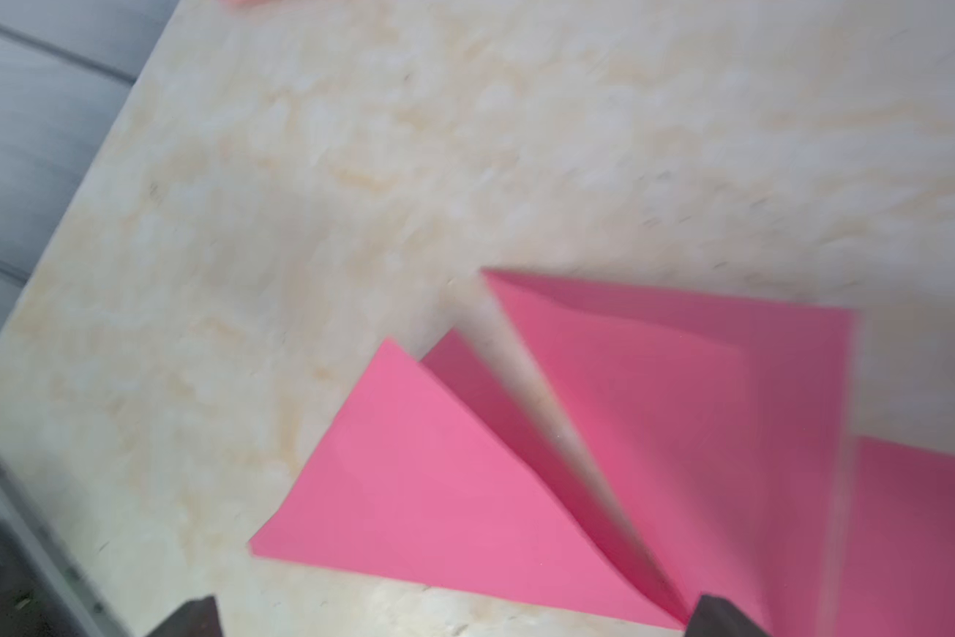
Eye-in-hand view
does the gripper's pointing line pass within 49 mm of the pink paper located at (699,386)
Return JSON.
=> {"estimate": false}
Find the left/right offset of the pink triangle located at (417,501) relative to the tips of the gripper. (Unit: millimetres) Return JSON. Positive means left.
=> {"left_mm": 25}
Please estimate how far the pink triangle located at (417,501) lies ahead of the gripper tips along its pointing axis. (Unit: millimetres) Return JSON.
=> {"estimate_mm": 145}
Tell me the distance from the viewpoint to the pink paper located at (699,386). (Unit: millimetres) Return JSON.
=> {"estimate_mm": 236}
